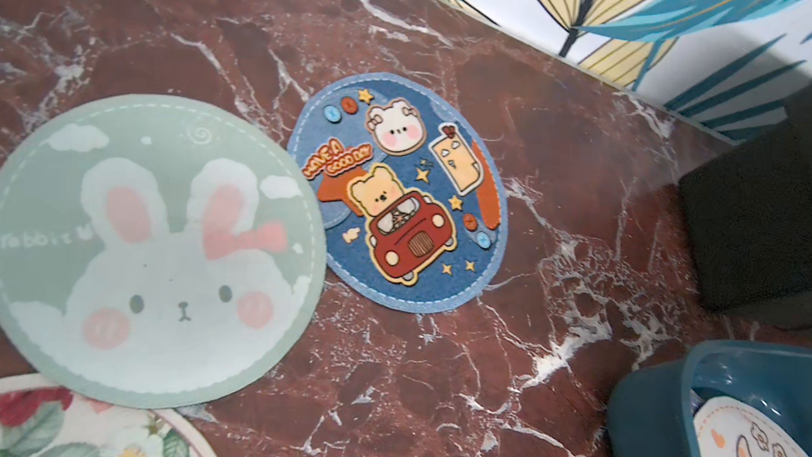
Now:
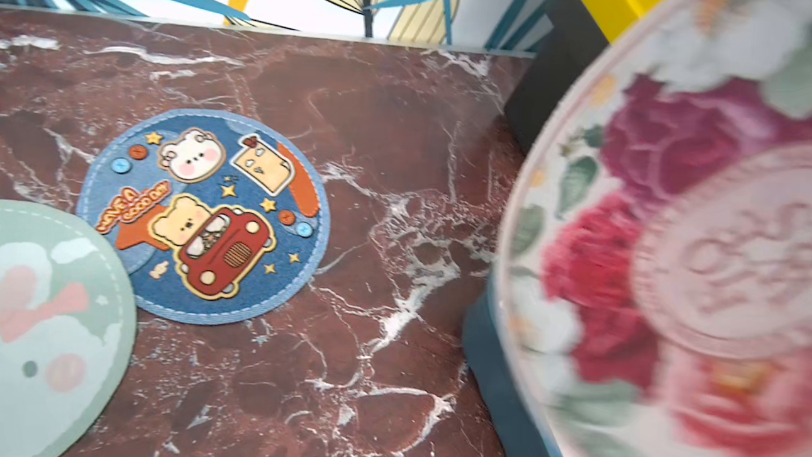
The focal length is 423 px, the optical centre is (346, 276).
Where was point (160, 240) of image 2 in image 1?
[356, 204]
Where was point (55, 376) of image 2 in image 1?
[245, 309]
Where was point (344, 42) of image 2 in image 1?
[546, 56]
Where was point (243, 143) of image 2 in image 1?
[442, 130]
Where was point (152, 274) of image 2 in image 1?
[344, 236]
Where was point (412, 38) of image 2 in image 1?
[601, 72]
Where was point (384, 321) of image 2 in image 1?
[537, 360]
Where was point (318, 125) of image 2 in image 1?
[510, 135]
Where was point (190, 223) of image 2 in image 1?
[384, 196]
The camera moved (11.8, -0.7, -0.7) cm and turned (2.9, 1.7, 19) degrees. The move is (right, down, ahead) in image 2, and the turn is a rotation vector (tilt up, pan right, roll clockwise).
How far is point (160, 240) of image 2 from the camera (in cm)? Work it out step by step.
In image 1: (356, 204)
Lens distortion: small
Corrected for the turn = (356, 204) rotated by (-2.9, -1.7, -19) degrees = (323, 228)
Shift in x = 323 - 160 = 163 px
Pixels from centre = 323 - 346 = -23 px
Depth = (focal length * move right - pixels from centre * move ahead) / shift = (423 * 11.8 - (-23) * (-0.7)) / 163 = (4991.4 - 16.1) / 163 = 4975.3 / 163 = 30.5 cm
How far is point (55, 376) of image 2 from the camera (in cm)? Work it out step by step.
In image 1: (245, 309)
Lens distortion: small
Corrected for the turn = (245, 309) rotated by (-2.9, -1.7, -19) degrees = (251, 364)
Shift in x = 251 - 55 = 196 px
Pixels from centre = 251 - 346 = -95 px
Depth = (focal length * move right - pixels from centre * move ahead) / shift = (423 * 11.8 - (-95) * (-0.7)) / 196 = (4991.4 - 66.5) / 196 = 4924.9 / 196 = 25.1 cm
